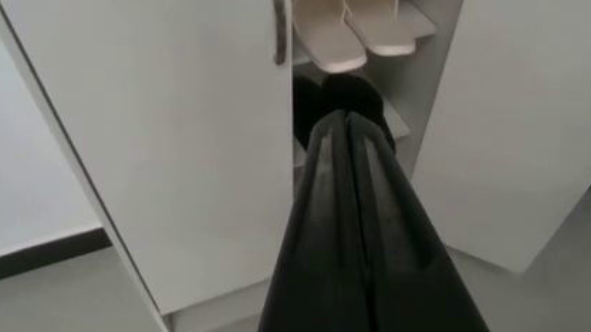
| which farther pixel (590, 236) or pixel (212, 81) | pixel (590, 236) |
| Distance (pixel (416, 16), the black slippers at (313, 101)) | 23.2 centimetres |
| sensor-to-pixel (218, 236) distance | 66.9 centimetres |
| camera range to pixel (473, 57) | 57.0 centimetres |
| deeper object, the black slippers at (313, 101) vs pixel (85, 175) | the black slippers at (313, 101) |
| depth at pixel (416, 16) | 63.9 centimetres |
| camera depth of pixel (509, 9) | 51.3 centimetres |
| dist pixel (590, 236) to pixel (473, 57) | 73.1 centimetres |
